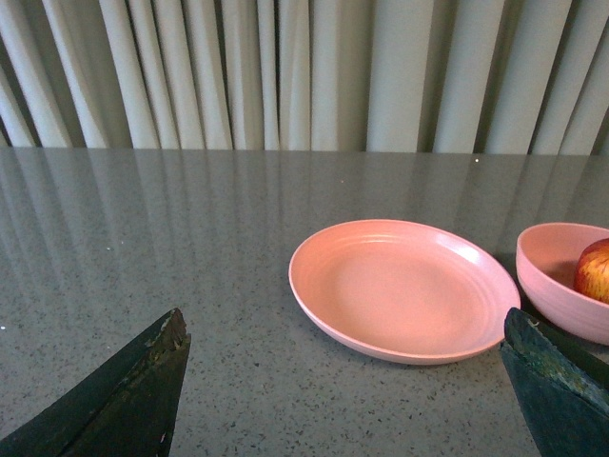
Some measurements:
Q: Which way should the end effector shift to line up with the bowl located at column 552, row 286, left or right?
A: right
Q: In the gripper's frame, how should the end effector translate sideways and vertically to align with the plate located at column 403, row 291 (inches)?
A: right 3.3 / down 5.9
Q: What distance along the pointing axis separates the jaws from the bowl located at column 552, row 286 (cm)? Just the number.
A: 14.1
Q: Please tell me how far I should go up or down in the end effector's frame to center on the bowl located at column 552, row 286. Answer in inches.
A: down 4.0
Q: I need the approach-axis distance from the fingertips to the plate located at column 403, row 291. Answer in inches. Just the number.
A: 7.8
